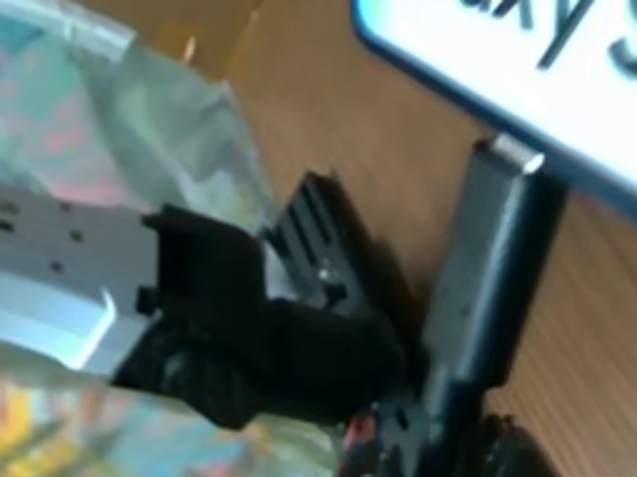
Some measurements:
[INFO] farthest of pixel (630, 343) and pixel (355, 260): pixel (355, 260)
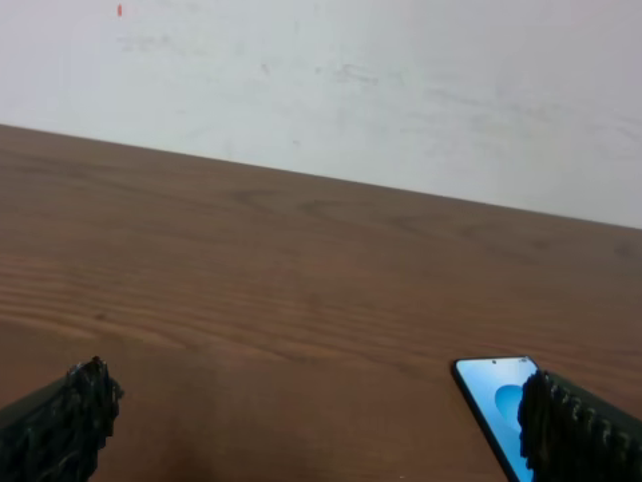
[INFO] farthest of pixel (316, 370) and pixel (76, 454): pixel (316, 370)
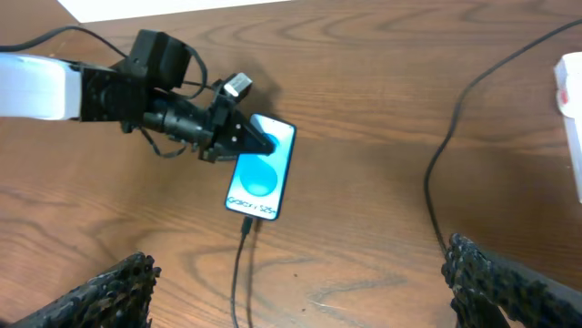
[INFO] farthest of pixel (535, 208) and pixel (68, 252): pixel (68, 252)
